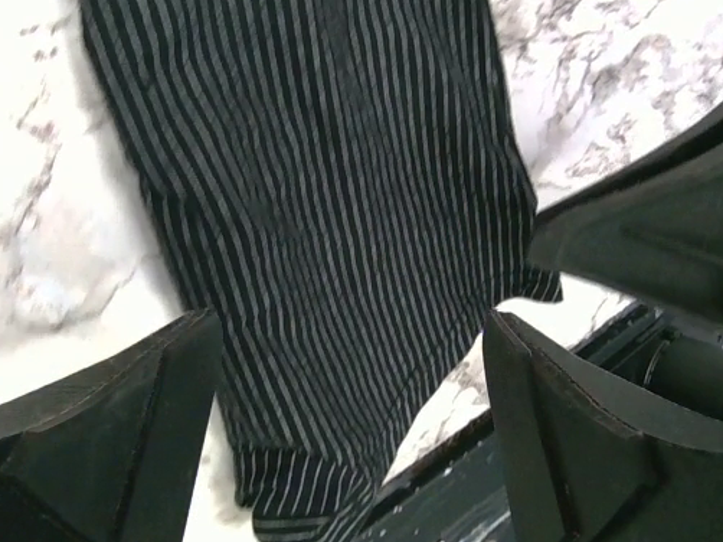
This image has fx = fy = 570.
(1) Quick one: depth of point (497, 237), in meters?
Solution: 0.274m
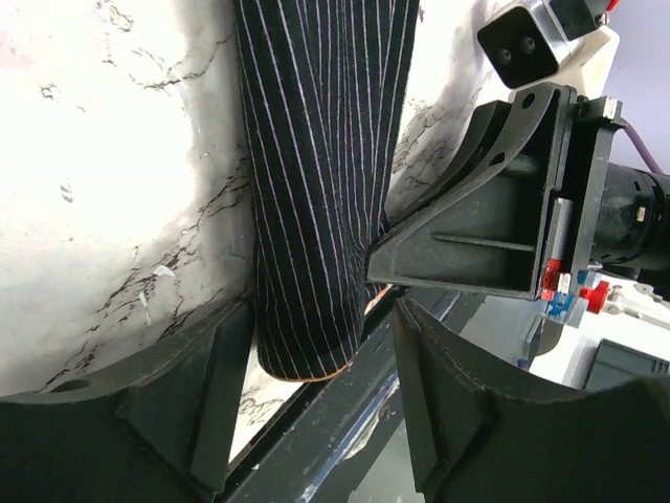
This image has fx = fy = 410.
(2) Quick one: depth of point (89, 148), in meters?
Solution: 0.097m
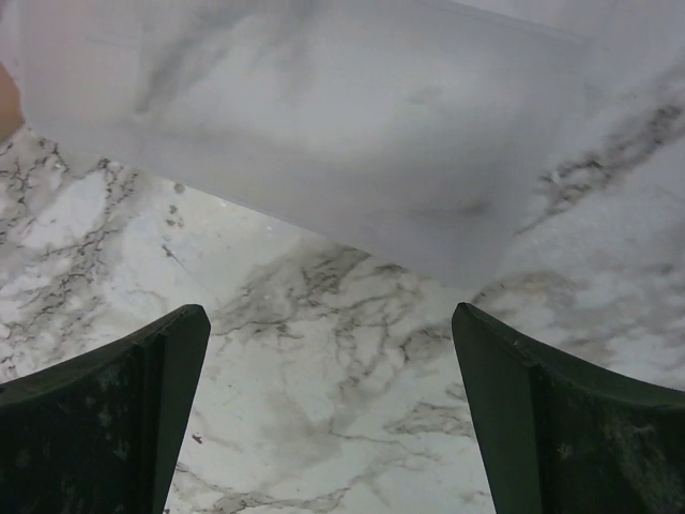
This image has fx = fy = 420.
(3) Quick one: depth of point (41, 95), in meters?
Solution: 0.208m
